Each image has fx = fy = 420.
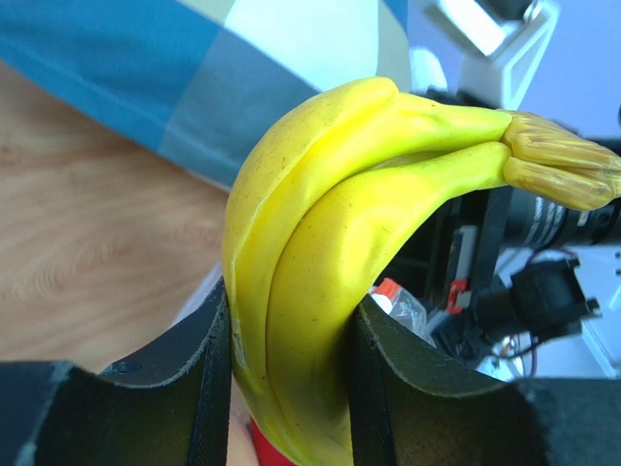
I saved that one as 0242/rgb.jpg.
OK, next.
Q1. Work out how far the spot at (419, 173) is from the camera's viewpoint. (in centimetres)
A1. Around 12 cm.

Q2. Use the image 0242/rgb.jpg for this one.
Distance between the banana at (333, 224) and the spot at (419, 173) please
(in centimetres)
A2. Somewhere around 3 cm.

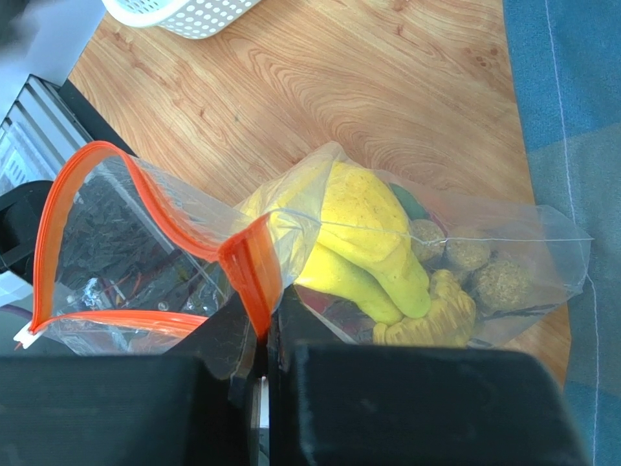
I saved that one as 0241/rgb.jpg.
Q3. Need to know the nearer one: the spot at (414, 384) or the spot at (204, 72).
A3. The spot at (414, 384) is closest.

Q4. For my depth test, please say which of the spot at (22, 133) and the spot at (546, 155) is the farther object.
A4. The spot at (22, 133), it's more distant.

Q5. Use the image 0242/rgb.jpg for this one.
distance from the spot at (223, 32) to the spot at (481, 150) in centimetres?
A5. approx 24 cm

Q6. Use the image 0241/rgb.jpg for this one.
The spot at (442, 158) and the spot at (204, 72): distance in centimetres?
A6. I'd say 26 cm.

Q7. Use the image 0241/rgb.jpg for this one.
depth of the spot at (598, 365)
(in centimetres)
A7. I'd estimate 24 cm.

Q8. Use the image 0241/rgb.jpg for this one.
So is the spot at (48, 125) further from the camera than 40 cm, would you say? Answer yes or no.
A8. yes

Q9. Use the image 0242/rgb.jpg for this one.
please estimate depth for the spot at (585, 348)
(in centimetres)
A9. Depth: 74 cm.

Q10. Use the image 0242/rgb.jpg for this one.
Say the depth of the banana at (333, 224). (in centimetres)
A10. I'd say 11 cm.

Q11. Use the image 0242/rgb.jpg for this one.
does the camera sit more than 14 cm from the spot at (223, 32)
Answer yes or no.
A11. yes

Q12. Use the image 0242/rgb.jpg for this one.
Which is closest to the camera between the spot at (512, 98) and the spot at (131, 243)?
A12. Should be the spot at (512, 98).

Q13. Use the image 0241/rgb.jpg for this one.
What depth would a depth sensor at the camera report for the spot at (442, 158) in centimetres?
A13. Its depth is about 35 cm.

